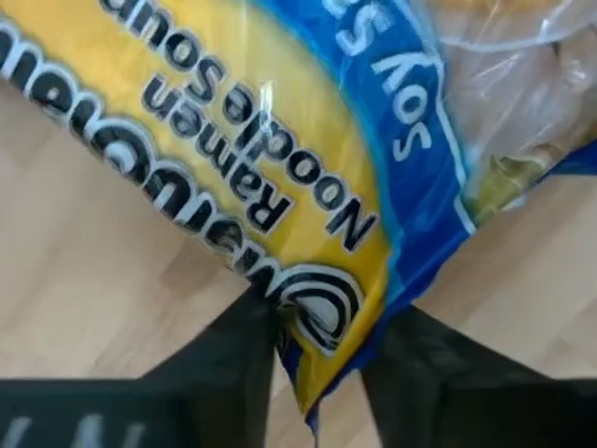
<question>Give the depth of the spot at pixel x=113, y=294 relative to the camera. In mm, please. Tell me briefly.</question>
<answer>The camera sees the spot at pixel x=113, y=294 at a depth of 111 millimeters.</answer>
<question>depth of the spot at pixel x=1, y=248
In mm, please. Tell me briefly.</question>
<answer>The spot at pixel x=1, y=248 sits 109 millimeters from the camera.</answer>
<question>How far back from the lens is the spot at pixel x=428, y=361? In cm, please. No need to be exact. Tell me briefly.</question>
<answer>From the lens, the spot at pixel x=428, y=361 is about 6 centimeters away.</answer>
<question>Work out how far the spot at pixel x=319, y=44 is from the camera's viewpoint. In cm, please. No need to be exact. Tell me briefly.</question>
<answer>The spot at pixel x=319, y=44 is at a depth of 8 centimeters.</answer>
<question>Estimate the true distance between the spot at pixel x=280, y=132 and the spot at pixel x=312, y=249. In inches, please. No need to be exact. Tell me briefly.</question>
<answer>Between the spot at pixel x=280, y=132 and the spot at pixel x=312, y=249, the distance is 1 inch.</answer>
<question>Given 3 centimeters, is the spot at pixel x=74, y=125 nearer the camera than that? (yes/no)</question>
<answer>No.</answer>
